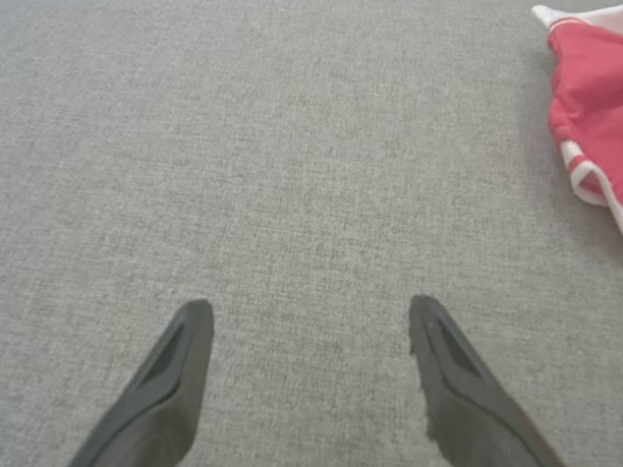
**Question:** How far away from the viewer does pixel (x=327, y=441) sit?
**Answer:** ~11.9 cm

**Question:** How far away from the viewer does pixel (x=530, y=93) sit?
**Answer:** ~21.8 cm

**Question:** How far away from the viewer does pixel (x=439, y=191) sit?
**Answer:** ~17.3 cm

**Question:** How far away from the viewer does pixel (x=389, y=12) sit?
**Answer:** ~26.3 cm

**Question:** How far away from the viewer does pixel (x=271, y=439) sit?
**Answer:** ~11.8 cm

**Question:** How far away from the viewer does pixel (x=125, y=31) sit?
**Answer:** ~23.5 cm

